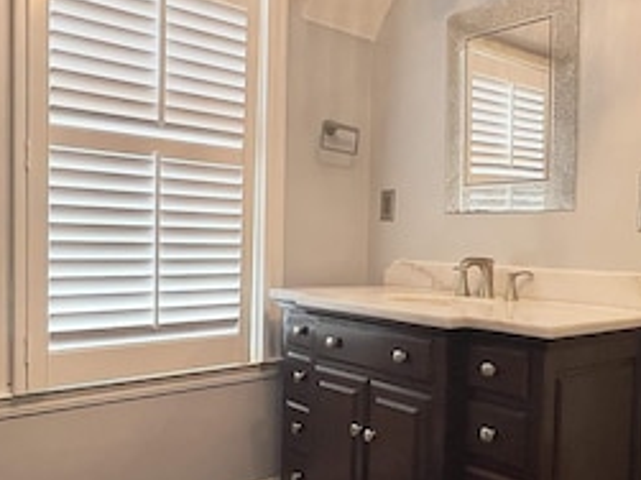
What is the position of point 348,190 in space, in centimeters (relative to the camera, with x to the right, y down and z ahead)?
(14, -20, 301)

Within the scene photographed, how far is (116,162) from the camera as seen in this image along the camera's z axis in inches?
95.5

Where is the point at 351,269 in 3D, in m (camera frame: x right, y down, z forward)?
(0.15, 0.13, 3.01)

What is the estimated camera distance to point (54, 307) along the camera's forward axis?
2.30 metres

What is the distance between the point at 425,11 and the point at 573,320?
1556 mm

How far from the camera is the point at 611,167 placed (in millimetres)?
2091

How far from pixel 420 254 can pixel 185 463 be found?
117cm

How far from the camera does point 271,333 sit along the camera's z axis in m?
2.76

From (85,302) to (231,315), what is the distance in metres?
0.52

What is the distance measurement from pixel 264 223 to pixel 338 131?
0.51 metres

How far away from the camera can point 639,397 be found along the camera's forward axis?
193cm

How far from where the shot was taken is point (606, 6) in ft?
7.05

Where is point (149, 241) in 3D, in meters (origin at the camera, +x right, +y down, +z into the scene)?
(-0.55, 0.02, 2.48)

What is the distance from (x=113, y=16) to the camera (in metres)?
2.43

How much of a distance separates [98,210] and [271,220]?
2.08ft

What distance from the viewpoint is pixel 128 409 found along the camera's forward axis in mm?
2440

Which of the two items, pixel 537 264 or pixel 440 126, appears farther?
pixel 440 126

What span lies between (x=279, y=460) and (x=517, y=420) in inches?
50.7

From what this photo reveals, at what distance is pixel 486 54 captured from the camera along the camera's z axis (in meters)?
2.55
